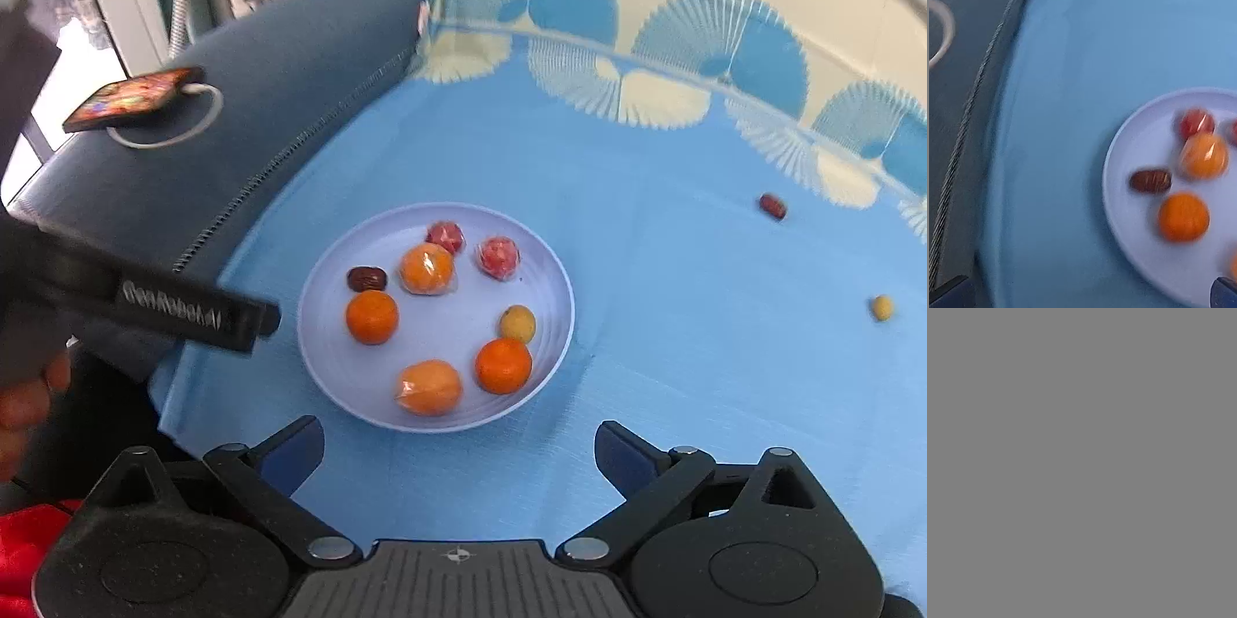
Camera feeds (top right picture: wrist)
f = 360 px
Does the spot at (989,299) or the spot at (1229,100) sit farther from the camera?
The spot at (1229,100)
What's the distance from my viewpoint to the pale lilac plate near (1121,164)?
Around 0.29 m
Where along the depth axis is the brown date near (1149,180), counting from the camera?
Around 0.28 m
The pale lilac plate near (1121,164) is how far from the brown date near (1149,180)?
Around 0.03 m
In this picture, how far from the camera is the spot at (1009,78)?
Around 0.35 m
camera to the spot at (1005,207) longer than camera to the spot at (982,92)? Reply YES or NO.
NO
